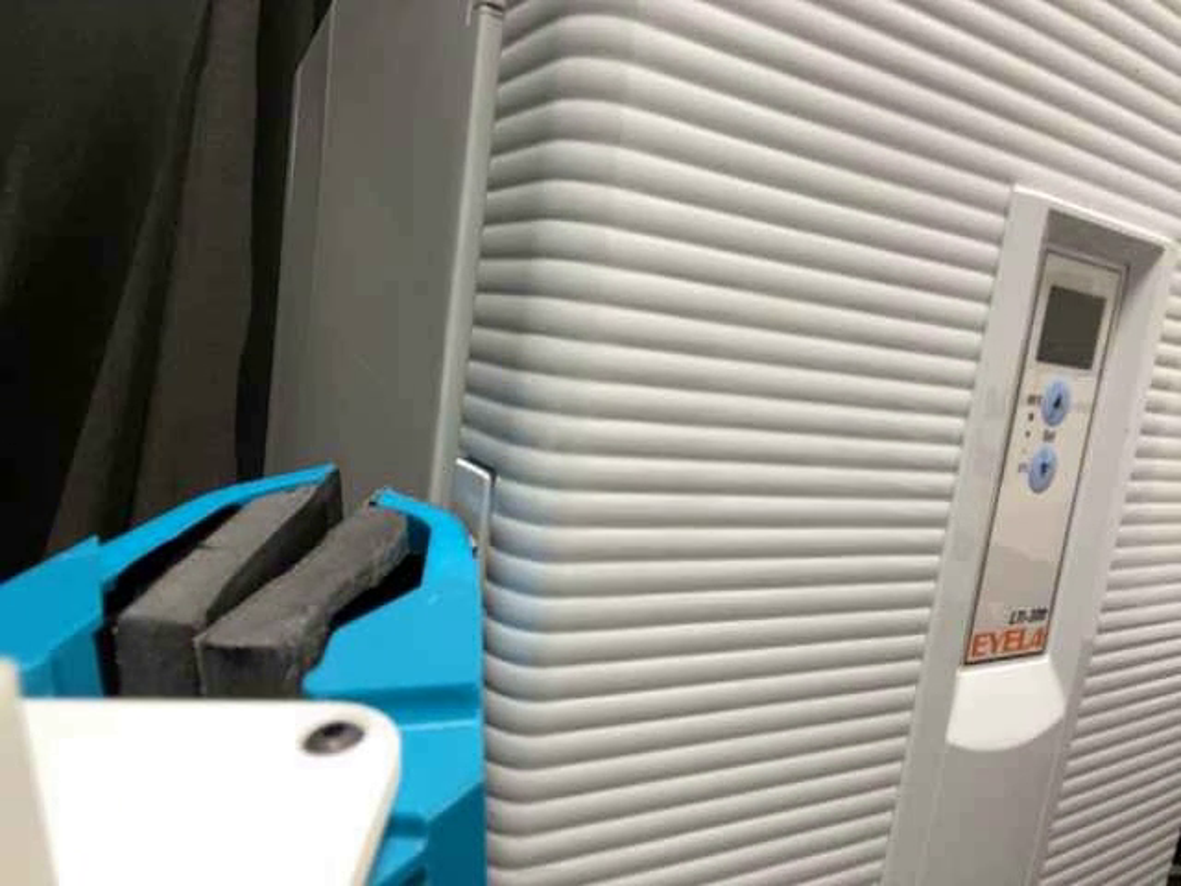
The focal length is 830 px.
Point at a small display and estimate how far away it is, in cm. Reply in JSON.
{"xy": [1073, 322], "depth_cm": 22.7}
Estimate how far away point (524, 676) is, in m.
0.166
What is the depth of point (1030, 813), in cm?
25.6
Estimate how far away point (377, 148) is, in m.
0.227
